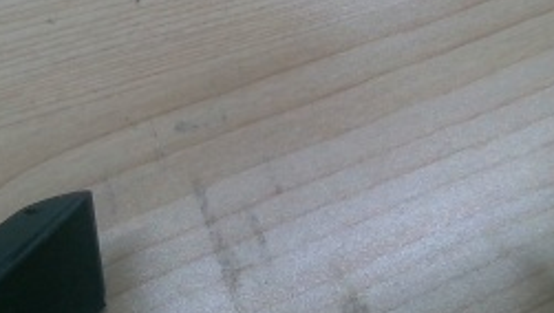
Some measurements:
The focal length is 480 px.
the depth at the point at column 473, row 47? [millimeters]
135
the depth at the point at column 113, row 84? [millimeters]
130
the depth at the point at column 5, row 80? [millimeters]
131
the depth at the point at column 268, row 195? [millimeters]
115
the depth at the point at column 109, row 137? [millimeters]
122
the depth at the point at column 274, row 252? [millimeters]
108
